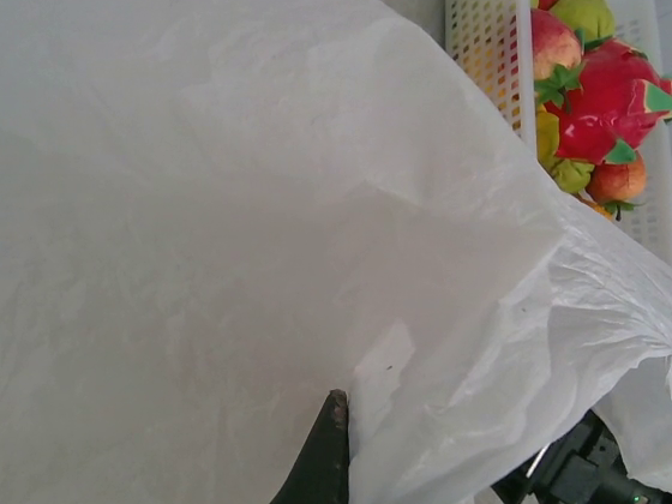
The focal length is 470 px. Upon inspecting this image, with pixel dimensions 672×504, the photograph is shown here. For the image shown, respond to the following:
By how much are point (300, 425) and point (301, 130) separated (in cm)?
16.8

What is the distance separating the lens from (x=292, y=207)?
10.68 inches

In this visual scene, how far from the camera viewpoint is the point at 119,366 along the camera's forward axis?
234 millimetres

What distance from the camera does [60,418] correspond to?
216 millimetres

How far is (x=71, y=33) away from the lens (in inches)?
9.42

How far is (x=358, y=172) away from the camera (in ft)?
0.866

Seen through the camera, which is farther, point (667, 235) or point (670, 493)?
point (667, 235)

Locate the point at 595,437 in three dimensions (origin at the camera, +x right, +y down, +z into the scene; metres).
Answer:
(0.137, 0.098, 0.243)

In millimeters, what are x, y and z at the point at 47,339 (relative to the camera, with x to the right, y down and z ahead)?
(-134, 40, 218)

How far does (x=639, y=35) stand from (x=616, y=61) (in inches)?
7.31

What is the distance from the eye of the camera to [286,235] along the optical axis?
272mm

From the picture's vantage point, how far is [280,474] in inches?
10.25

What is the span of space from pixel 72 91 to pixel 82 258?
0.277ft

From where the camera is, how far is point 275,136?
0.268 meters

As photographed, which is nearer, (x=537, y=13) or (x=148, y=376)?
(x=148, y=376)

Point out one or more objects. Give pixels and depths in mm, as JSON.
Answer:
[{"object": "pink-red dragon fruit", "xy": [610, 89], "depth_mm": 345}]

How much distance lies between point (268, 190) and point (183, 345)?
0.317 feet

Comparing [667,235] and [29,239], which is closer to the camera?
[29,239]
